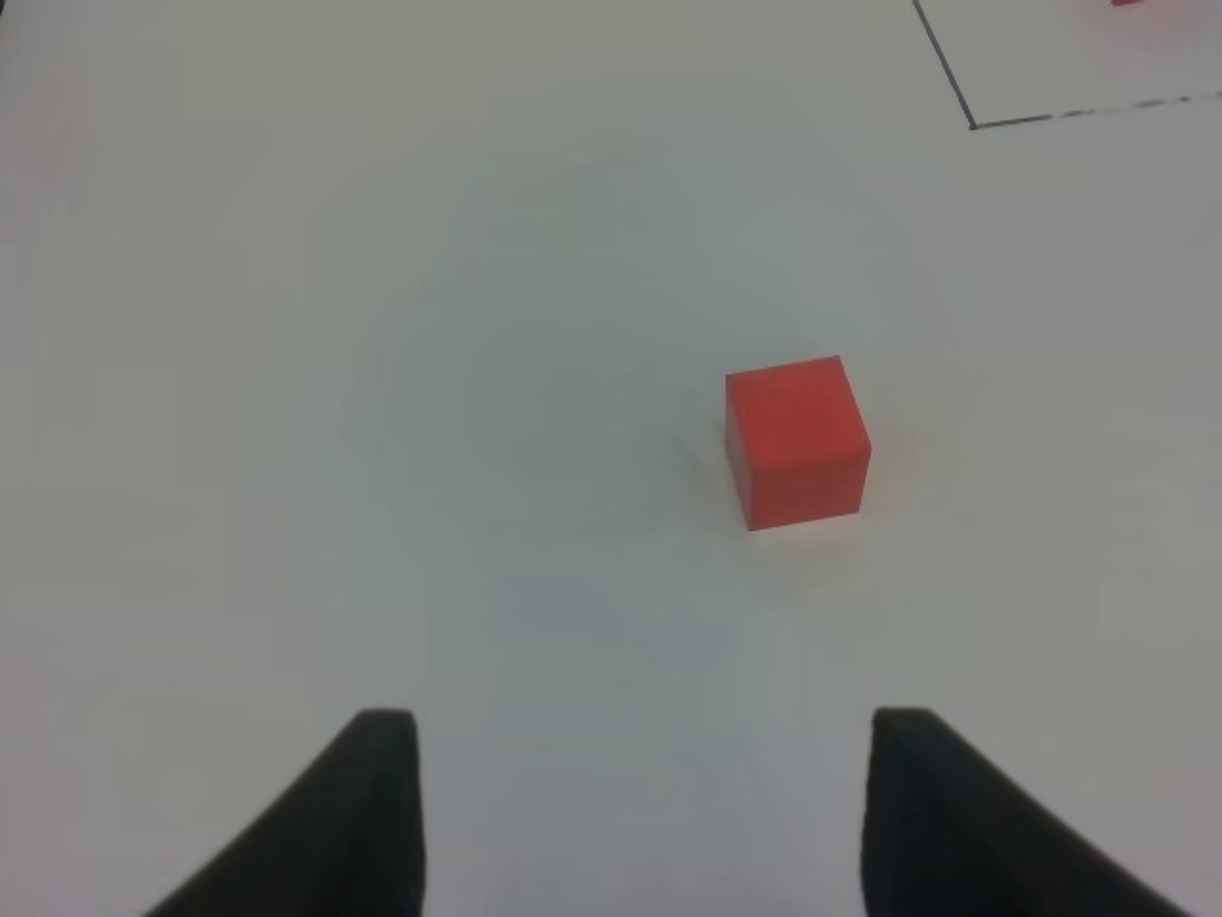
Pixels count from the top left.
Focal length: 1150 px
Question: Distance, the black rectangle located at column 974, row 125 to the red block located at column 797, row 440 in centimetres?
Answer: Straight line: 22.6 cm.

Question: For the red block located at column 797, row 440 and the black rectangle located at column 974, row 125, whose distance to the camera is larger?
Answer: The black rectangle is further.

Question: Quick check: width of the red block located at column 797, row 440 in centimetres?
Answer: I'd put it at 4.5 cm.

